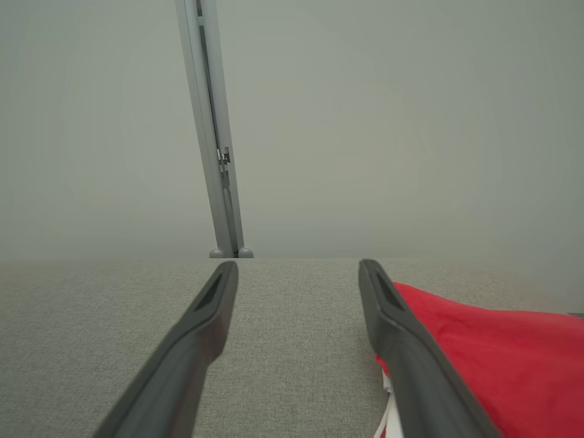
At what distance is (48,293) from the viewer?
16.19 inches

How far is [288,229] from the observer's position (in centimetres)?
78.6

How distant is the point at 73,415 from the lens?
23.3cm

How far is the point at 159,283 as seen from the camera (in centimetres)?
42.8

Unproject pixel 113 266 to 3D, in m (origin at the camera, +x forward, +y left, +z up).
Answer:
(0.494, 0.298, -0.079)

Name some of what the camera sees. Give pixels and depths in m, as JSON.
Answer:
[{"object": "garment", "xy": [513, 359], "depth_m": 0.228}]

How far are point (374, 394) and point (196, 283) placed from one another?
279 mm

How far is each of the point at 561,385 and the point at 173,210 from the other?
788 mm

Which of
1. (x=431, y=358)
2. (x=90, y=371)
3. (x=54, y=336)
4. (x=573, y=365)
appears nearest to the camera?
(x=431, y=358)

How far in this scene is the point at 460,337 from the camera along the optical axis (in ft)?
0.825

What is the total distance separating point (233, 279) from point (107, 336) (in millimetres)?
304

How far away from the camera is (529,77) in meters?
0.593

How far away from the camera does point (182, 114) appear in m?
0.691

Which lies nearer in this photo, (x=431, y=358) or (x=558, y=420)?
(x=431, y=358)

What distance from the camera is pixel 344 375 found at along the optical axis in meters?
0.265

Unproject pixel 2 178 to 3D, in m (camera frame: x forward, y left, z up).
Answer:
(0.799, 0.782, 0.110)

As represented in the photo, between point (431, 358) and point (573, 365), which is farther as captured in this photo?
point (573, 365)

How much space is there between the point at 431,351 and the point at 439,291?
0.371 meters
